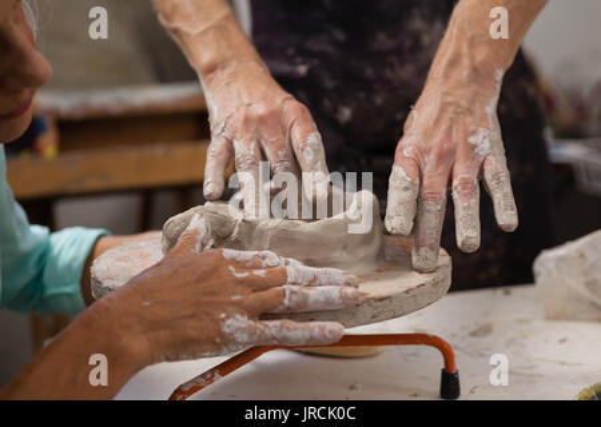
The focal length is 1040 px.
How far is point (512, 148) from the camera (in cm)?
114.6
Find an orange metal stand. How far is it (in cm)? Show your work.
Location: (343, 342)
Edges: (172, 392), (453, 352)
Span in pixels = sqrt((453 - 172)**2 + (392 - 352)**2) = 284 px
Real span ~ 24.0 cm
Distance = focal length * real span / span in pixels = 1040 * 24.0 / 284 = 87.9 cm
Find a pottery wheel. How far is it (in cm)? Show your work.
Location: (378, 283)
Edges: (92, 267), (448, 288)
Span in pixels = sqrt((448 - 92)**2 + (288 - 267)**2) = 357 px
Real span ~ 28.4 cm
Distance = focal length * real span / span in pixels = 1040 * 28.4 / 357 = 82.7 cm
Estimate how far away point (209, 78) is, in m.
0.990
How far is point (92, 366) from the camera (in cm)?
73.1
